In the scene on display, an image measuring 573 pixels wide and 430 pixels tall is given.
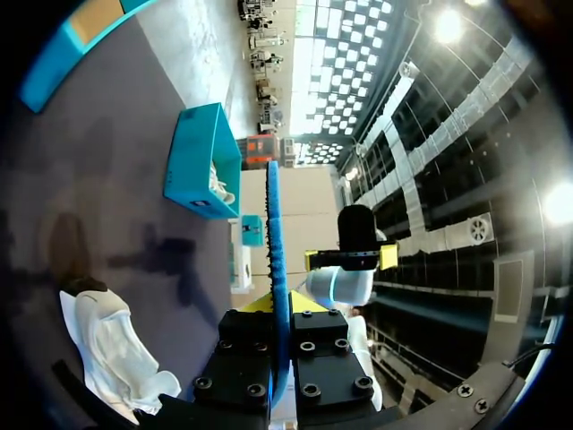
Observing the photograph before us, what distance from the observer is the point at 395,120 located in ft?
16.947

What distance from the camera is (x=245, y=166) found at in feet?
13.652

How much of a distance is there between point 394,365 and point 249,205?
727.4cm

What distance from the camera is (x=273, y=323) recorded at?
0.261 feet

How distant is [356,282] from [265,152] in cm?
409.5

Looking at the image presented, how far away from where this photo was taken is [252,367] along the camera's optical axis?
5.7cm

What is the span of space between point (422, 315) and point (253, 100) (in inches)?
363.12

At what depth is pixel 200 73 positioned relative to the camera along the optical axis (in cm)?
205.2

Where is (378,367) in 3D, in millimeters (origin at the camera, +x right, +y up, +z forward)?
(3774, -5977, 5174)

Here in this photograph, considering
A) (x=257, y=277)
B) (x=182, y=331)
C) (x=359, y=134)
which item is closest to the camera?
(x=182, y=331)

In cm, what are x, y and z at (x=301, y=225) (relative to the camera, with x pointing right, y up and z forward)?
(21.9, -7.6, 250.1)

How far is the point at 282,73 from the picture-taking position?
218.74 inches

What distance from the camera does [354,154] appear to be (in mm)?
8051

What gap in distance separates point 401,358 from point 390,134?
7923mm

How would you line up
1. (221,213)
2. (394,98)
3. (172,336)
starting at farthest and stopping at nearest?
(394,98)
(221,213)
(172,336)

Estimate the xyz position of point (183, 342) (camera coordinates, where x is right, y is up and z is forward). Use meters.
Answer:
(-0.301, -0.368, 0.419)

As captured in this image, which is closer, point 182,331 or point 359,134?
point 182,331

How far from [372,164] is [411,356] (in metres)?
7.389

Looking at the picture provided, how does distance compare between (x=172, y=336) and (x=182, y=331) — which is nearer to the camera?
(x=172, y=336)

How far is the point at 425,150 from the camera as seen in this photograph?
409.1cm

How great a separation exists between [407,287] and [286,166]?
5.349 meters

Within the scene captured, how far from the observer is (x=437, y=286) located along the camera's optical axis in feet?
12.411

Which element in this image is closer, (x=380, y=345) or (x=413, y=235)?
(x=413, y=235)
